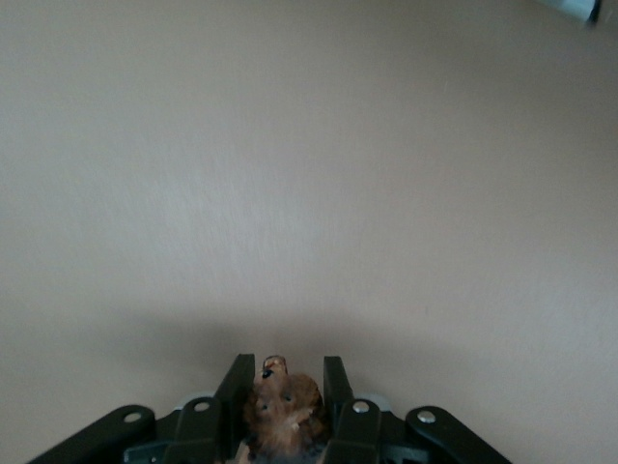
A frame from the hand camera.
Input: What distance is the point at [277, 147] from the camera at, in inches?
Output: approximately 8.6 inches
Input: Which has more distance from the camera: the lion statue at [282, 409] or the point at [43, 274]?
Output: the point at [43, 274]
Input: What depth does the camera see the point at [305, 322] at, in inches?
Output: approximately 8.3 inches
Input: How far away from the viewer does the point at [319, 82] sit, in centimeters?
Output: approximately 22.4 centimeters
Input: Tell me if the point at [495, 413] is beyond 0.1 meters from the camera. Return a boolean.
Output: true
